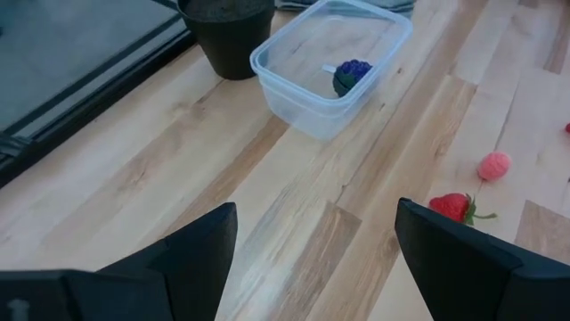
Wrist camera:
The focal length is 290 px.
[INFO] pixel column 357, row 78 distance to camera: 33.9 cm
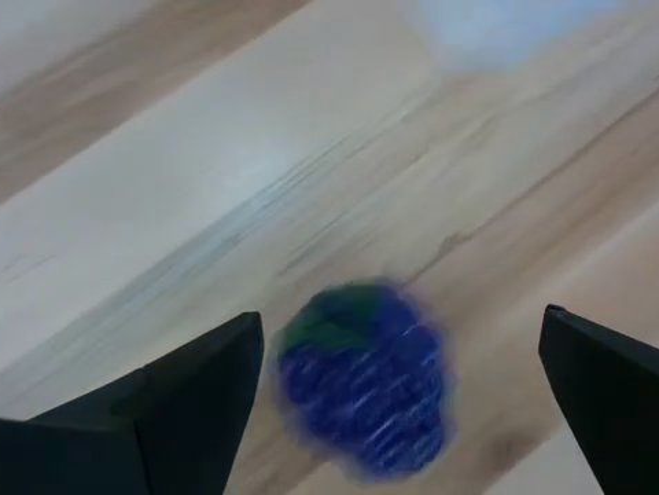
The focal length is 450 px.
[INFO] pixel column 213, row 72 distance to camera: 15.2 cm
